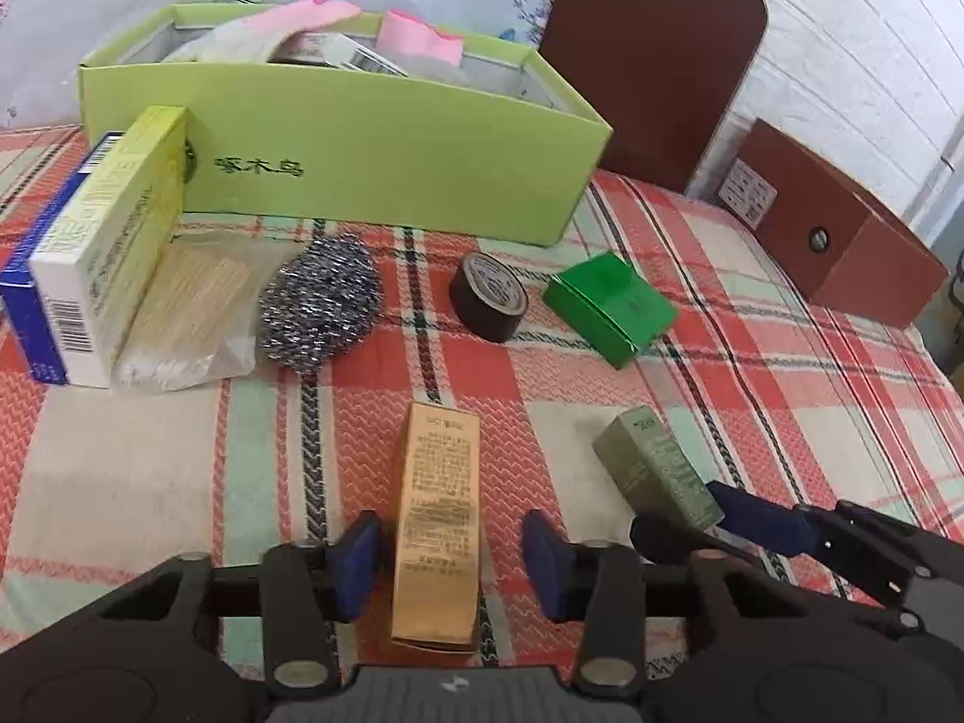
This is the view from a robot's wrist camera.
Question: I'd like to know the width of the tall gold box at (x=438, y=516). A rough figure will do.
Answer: Approx. 24mm.

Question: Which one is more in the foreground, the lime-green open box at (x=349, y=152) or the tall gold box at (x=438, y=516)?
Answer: The tall gold box.

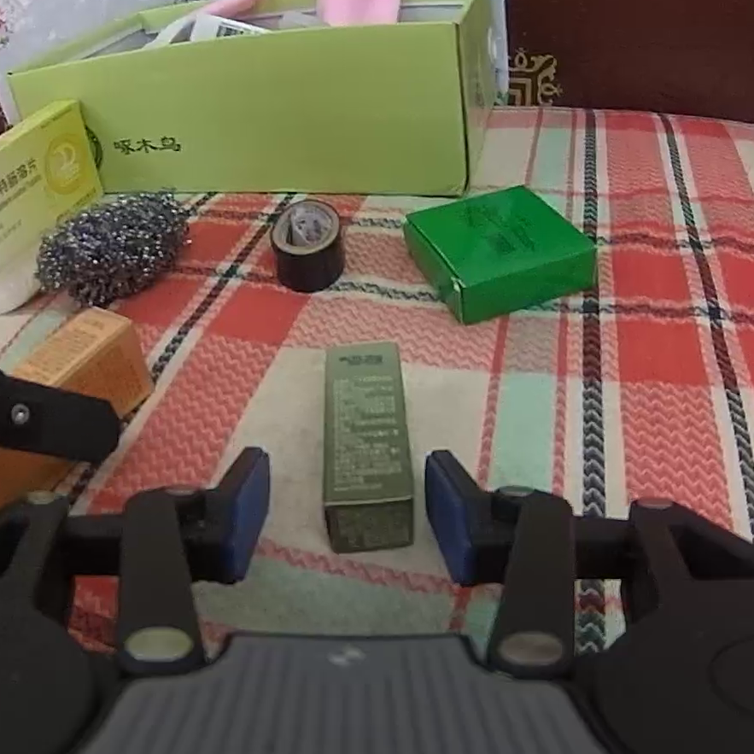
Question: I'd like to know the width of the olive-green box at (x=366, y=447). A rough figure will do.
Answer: Approx. 20mm.

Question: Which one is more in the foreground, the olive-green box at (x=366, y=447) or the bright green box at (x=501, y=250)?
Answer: The olive-green box.

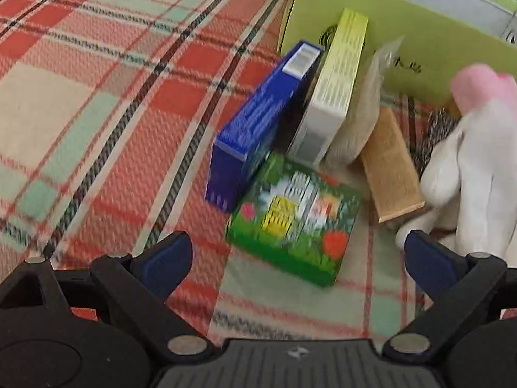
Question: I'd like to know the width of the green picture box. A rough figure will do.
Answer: Approx. 62mm.

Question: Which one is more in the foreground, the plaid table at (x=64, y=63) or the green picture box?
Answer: The green picture box.

